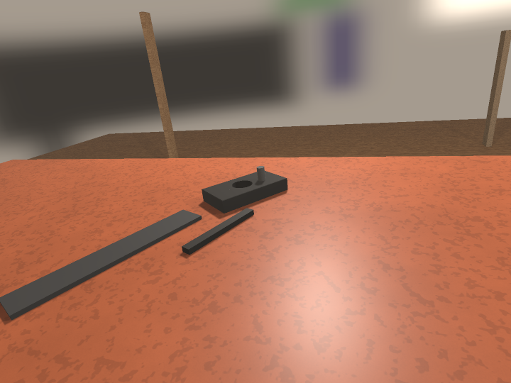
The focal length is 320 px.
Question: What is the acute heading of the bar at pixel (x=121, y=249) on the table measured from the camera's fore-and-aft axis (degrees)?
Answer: ~42 degrees

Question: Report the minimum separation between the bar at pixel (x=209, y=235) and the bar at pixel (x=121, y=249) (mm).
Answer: ~35 mm

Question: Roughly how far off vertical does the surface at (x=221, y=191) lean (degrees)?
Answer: ~90 degrees

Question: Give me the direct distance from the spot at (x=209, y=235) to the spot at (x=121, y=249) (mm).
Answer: ~82 mm

